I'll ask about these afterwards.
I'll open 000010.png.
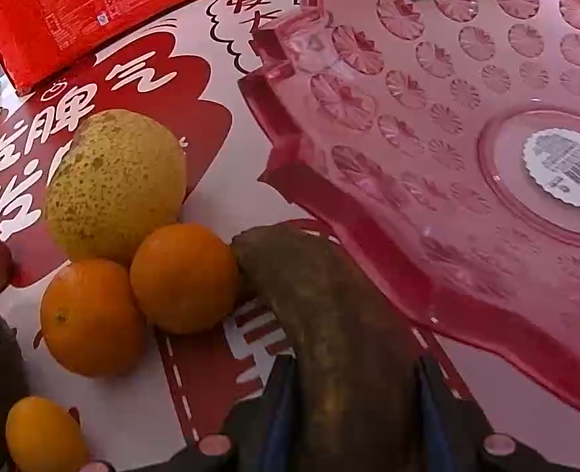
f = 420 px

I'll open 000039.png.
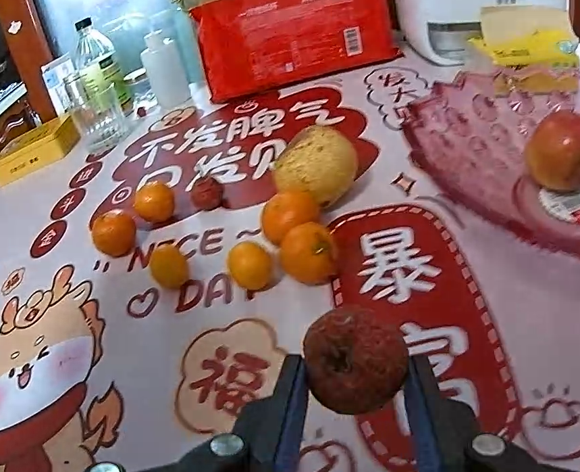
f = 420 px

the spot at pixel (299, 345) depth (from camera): 249 millimetres
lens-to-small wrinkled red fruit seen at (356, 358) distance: 106 millimetres
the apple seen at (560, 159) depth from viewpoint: 258 millimetres
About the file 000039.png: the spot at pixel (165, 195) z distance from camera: 373 millimetres
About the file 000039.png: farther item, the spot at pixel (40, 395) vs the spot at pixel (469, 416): the spot at pixel (40, 395)
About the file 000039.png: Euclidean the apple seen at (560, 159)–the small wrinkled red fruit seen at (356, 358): 256 millimetres
